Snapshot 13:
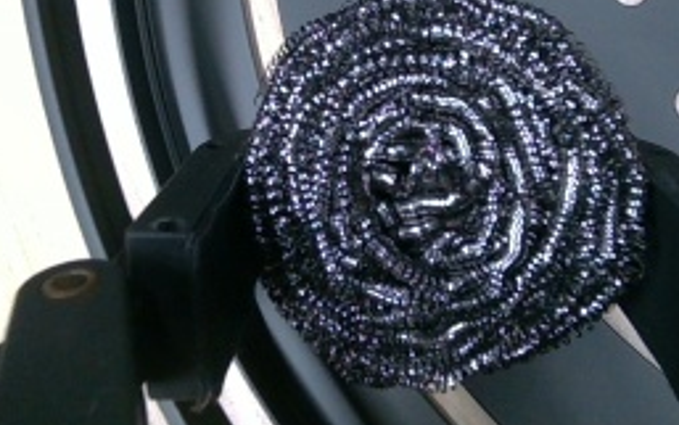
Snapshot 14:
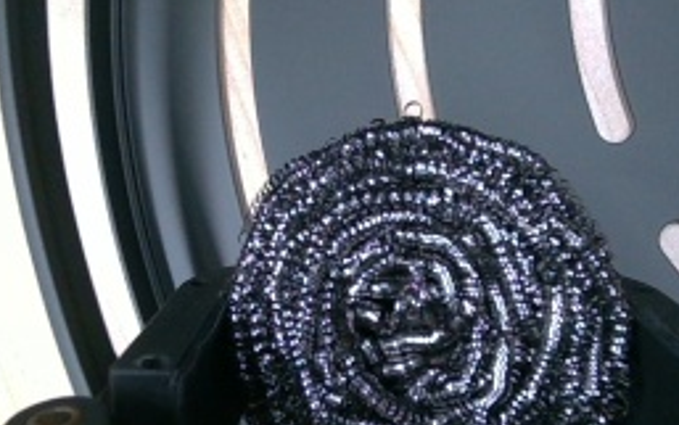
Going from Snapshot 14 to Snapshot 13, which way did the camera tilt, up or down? down
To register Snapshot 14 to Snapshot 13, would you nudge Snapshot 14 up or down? up
